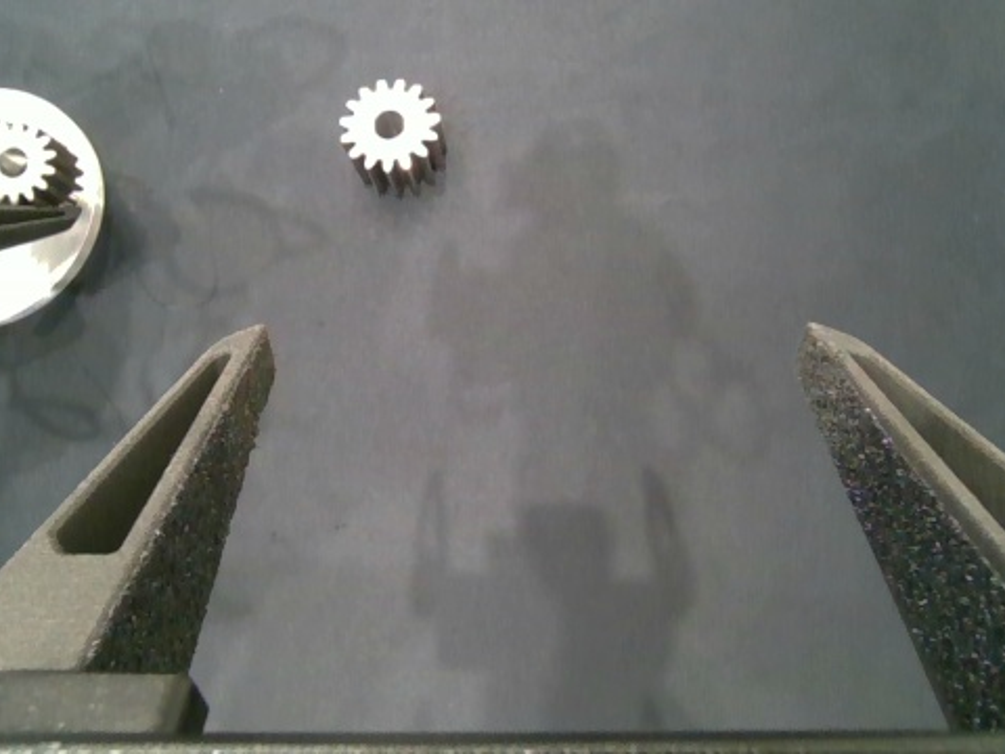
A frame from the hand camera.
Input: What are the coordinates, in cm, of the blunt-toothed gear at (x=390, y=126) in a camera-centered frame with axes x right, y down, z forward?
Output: -4.1, -12.7, 34.3
